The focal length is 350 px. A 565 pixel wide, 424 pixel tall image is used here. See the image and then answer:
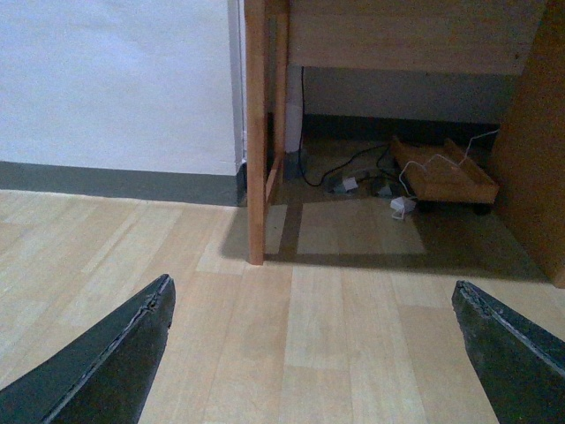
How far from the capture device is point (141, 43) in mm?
1010

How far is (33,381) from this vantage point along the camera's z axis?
0.06m

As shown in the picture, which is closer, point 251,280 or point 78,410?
point 78,410

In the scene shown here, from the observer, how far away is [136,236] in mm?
1003

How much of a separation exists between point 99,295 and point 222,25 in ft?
2.52

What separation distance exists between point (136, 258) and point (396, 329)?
0.66 m

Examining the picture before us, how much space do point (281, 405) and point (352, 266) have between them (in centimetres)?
41.6

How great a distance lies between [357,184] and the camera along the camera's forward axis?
1311mm

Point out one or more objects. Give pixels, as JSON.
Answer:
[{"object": "low wooden trolley", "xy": [441, 172]}]

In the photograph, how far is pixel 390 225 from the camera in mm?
1074

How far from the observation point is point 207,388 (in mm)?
611

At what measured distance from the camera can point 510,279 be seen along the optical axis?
0.88m

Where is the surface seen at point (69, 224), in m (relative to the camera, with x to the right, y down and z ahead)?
(-0.635, 0.023, 1.043)

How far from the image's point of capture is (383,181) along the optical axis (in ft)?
4.35

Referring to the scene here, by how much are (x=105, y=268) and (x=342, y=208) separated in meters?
0.71

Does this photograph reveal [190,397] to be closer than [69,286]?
Yes

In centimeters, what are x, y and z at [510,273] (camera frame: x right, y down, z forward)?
(58.7, 14.5, 89.6)

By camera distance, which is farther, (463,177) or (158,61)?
(463,177)
